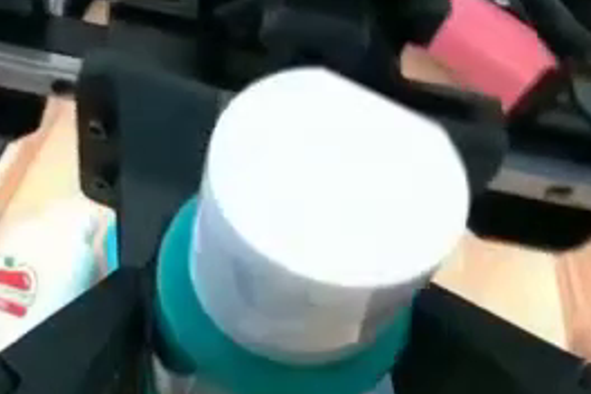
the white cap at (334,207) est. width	2.4 centimetres
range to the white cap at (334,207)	7.1 centimetres
